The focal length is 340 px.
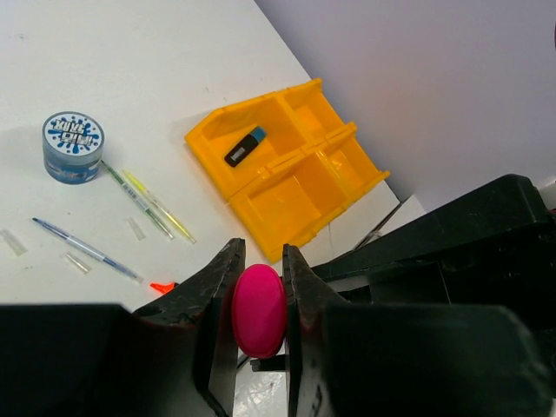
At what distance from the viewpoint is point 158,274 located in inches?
17.82

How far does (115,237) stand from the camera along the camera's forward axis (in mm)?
443

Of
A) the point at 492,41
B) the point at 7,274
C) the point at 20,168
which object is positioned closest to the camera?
the point at 7,274

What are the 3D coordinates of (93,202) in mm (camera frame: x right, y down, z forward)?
(-243, -12, 446)

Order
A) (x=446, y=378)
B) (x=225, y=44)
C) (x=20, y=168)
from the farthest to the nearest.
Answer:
(x=225, y=44) > (x=20, y=168) > (x=446, y=378)

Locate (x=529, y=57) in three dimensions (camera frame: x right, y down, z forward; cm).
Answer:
(42.4, -26.0, 56.9)

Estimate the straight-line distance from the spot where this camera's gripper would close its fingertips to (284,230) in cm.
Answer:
44.0

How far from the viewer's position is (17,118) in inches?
17.27

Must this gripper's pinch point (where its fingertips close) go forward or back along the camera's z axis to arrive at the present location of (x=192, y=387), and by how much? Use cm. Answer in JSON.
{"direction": "back", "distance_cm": 9.8}

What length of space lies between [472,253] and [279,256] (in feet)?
1.257

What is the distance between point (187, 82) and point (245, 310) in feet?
1.987

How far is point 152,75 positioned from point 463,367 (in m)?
0.643

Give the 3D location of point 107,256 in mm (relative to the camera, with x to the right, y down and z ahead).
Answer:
(-215, 57, 426)

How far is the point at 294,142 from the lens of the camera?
0.611m

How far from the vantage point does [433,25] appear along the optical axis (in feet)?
2.094

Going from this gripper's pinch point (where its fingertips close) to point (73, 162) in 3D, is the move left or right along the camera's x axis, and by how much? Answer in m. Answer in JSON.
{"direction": "left", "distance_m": 0.235}

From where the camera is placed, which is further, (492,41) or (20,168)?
(492,41)

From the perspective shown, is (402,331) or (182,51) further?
(182,51)

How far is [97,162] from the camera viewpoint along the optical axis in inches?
17.01

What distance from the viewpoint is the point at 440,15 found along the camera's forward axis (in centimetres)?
62.5

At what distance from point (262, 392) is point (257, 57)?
77.0 cm

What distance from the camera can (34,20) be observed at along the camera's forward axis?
50.5 cm

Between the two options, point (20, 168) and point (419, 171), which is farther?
point (419, 171)

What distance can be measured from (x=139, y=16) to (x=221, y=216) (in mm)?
408

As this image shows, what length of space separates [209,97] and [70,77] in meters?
0.220

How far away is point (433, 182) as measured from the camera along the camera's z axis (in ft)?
2.533

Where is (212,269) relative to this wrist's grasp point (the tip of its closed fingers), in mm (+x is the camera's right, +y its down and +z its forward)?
(-14, 1, -45)
